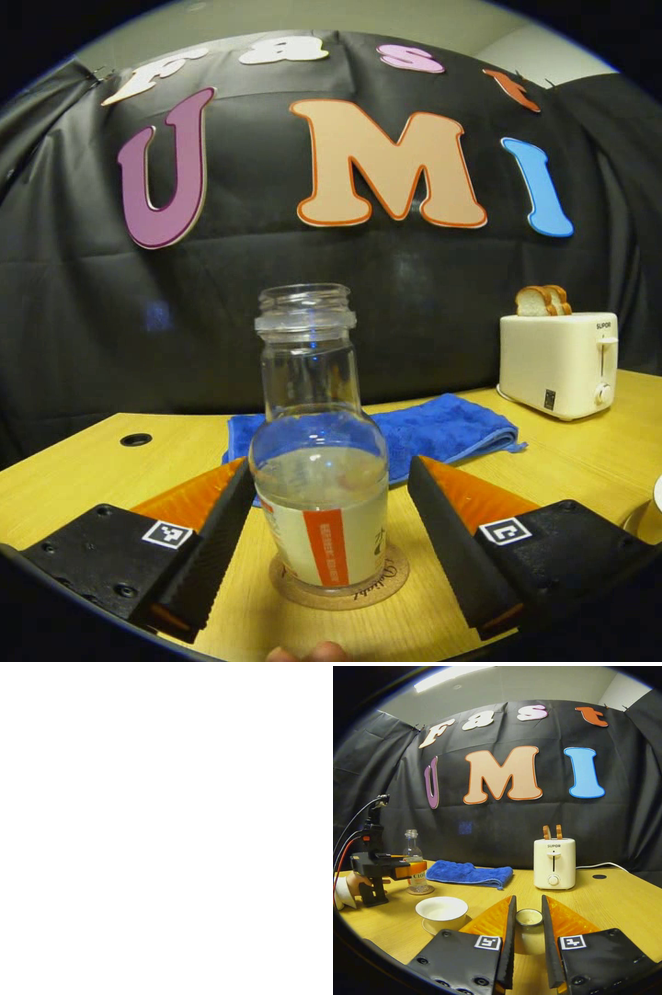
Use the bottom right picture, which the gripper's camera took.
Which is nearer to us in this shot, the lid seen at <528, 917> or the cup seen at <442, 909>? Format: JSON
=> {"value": "lid"}
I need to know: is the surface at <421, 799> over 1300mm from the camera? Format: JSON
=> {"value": false}
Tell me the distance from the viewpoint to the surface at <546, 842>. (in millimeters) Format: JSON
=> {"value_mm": 397}
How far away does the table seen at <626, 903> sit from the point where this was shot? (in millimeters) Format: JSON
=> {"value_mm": 195}
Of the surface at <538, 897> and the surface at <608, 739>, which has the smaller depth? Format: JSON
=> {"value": "surface at <538, 897>"}
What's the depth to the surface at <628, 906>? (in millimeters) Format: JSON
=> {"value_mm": 180}
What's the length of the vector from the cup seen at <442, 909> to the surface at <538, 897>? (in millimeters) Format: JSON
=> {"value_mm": 267}
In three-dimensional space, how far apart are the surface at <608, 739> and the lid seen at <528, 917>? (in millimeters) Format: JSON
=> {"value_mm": 923}
